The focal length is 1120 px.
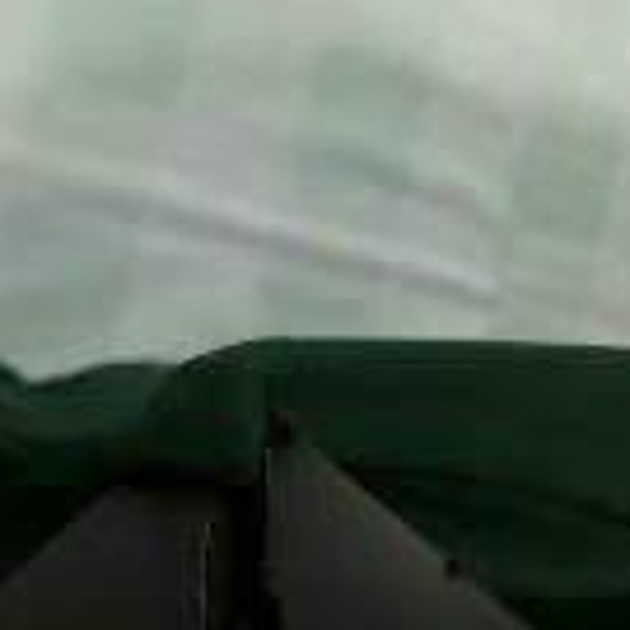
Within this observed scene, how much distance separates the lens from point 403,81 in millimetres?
341

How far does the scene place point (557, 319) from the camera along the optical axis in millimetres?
376

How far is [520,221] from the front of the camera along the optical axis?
36.6 cm

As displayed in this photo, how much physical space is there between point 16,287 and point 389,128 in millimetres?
122

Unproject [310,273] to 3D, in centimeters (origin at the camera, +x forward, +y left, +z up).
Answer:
(33.3, 0.1, 1.2)

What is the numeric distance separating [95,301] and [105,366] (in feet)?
0.060

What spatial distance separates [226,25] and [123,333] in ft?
0.299

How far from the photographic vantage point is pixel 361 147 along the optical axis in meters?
0.336

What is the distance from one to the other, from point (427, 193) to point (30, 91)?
0.126 meters

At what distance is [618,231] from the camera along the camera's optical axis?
384 mm

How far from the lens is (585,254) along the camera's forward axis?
1.243 feet

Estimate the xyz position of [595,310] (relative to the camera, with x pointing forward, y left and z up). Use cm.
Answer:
(38.3, -9.4, 0.2)

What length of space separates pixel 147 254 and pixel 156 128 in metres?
0.035

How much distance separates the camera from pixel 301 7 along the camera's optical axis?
1.057 ft

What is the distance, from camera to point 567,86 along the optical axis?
1.208ft

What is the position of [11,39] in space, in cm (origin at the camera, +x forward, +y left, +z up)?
(28.6, 7.9, 7.2)

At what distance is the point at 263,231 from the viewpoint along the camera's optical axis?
1.063ft

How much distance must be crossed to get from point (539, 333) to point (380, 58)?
0.345ft
